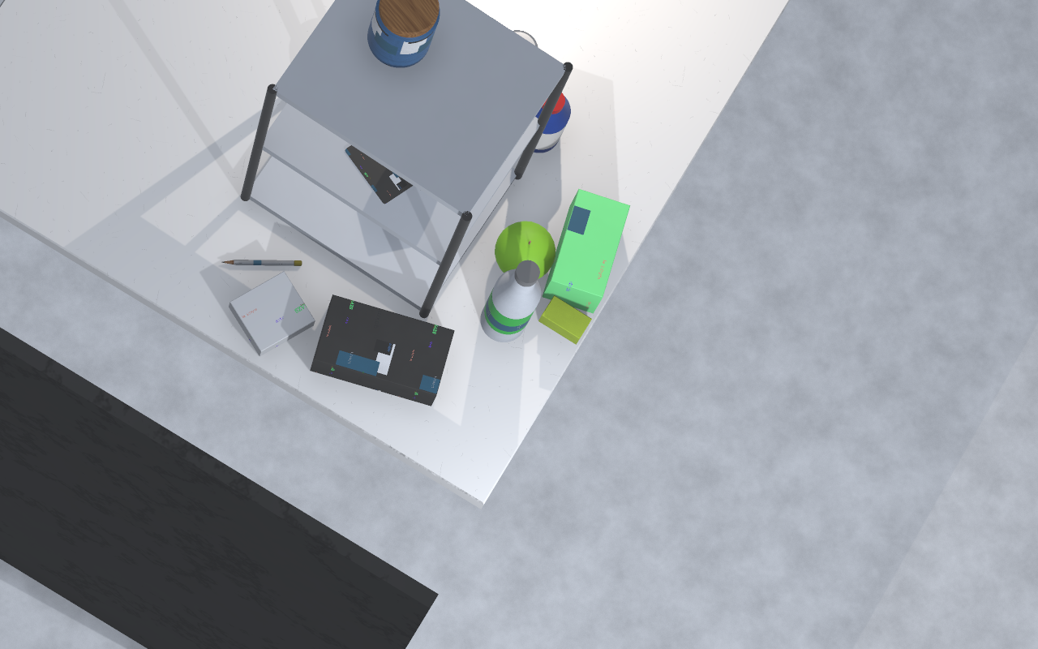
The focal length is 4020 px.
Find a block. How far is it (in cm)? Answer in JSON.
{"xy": [564, 320], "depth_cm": 521.5}
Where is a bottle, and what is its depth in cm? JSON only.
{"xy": [512, 303], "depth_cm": 507.9}
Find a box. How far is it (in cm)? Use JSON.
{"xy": [382, 350], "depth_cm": 514.2}
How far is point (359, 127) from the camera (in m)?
4.81
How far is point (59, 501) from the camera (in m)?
5.28
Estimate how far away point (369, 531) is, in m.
5.92
